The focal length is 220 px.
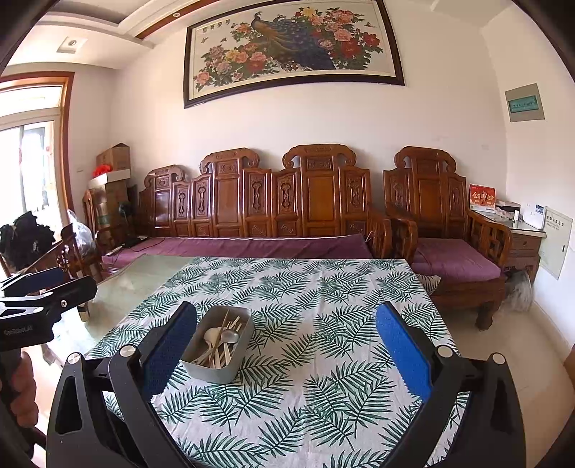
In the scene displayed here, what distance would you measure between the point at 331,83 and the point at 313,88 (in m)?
0.146

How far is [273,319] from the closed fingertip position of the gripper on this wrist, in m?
0.481

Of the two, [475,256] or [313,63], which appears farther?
[313,63]

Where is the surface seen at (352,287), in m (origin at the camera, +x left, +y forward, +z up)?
(-0.218, 0.702, -0.145)

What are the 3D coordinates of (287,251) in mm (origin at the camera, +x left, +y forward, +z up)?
(-6, 1316, -47)

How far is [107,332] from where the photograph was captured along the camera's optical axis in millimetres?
482

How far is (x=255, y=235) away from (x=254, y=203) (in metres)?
0.238

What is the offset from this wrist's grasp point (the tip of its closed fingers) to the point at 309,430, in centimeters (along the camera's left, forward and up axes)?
(-3.9, 14.2, -27.8)

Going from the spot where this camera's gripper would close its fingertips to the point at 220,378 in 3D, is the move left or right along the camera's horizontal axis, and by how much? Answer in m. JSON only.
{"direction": "left", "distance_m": 0.131}

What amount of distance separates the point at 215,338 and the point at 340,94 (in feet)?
5.397

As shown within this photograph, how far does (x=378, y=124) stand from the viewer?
1326 mm

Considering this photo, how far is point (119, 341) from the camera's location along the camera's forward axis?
45.6 centimetres

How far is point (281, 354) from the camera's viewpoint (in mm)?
456

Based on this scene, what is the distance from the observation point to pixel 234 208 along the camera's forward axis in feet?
5.421

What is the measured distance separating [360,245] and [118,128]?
278.2 cm

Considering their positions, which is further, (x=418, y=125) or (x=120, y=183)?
(x=120, y=183)

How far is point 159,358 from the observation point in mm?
72

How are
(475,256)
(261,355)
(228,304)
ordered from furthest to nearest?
(475,256), (228,304), (261,355)

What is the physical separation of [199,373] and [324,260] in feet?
2.173

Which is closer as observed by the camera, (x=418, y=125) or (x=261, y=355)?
(x=261, y=355)

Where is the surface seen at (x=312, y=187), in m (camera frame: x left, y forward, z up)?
(-0.181, 1.510, 0.389)

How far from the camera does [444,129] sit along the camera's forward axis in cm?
119.8

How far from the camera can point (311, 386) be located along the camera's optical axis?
36.6cm

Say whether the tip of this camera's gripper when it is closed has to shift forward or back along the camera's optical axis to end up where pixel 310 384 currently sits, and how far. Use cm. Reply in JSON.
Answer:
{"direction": "forward", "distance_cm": 24.2}

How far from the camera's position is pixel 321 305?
628 mm

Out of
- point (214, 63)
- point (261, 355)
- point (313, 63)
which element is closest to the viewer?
point (261, 355)

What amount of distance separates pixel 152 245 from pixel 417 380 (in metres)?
1.911
